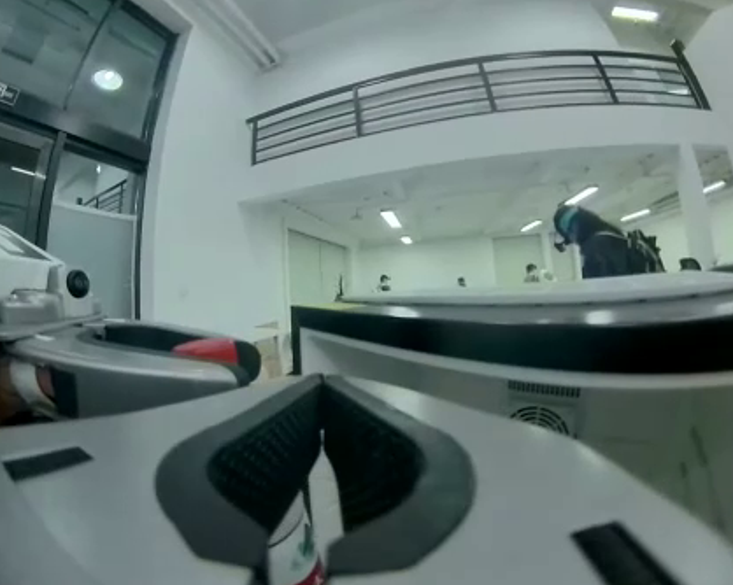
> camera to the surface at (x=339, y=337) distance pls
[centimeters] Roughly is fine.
23 cm
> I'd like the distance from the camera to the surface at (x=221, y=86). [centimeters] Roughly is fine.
247 cm
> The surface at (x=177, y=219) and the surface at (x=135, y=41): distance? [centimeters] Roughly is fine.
230 cm
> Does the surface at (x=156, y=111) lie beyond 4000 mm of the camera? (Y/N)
N
